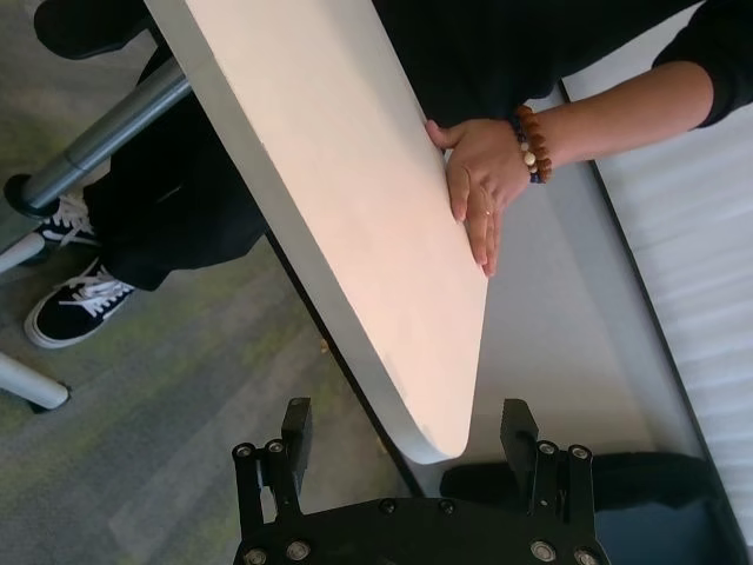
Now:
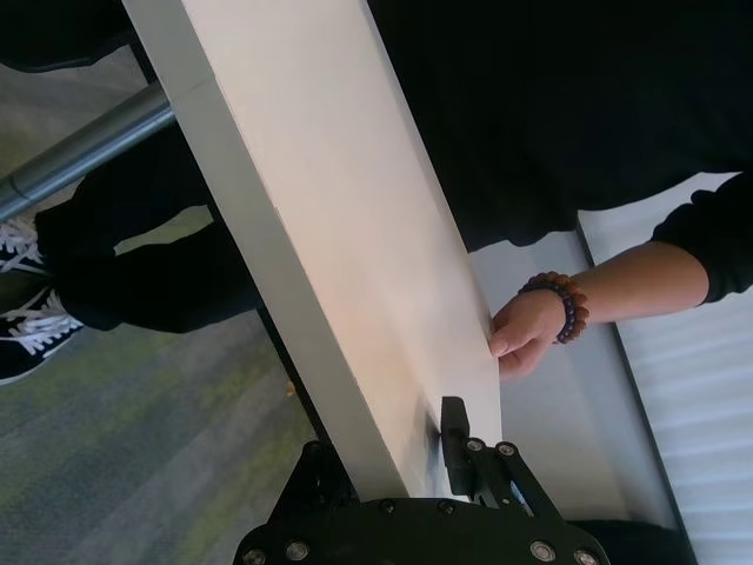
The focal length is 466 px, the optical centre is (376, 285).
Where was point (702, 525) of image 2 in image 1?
[729, 453]
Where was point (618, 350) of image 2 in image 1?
[639, 288]
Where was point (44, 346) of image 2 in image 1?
[103, 309]
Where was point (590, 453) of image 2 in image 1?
[615, 390]
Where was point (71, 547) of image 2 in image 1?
[144, 482]
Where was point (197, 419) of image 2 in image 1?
[240, 374]
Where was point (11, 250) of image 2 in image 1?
[67, 224]
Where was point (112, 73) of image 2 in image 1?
[133, 54]
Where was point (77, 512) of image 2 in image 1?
[145, 453]
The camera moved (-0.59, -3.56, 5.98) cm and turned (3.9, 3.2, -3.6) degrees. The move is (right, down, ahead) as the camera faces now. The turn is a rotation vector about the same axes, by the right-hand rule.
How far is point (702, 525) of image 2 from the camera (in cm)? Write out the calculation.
In image 1: (729, 453)
Lens distortion: small
Corrected for the turn = (729, 453) rotated by (-3.9, -3.2, 3.6) degrees = (687, 503)
Shift in y = 503 - 525 = -22 px
Pixels from centre = 503 - 285 = 218 px
Depth = (focal length × move down - pixels from centre × move ahead) / shift = (466 × (-3.56) - 218 × 5.98) / (-22) = (-1658.96 - 1303.64) / (-22) = -2962.6 / (-22) = 134.7 cm
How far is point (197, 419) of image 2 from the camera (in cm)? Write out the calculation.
In image 1: (240, 374)
Lens distortion: small
Corrected for the turn = (240, 374) rotated by (-3.9, -3.2, 3.6) degrees = (202, 399)
Shift in y = 399 - 419 = -20 px
Pixels from centre = 399 - 285 = 114 px
Depth = (focal length × move down - pixels from centre × move ahead) / shift = (466 × (-3.56) - 114 × 5.98) / (-20) = (-1658.96 - 681.72) / (-20) = -2340.68 / (-20) = 117.0 cm
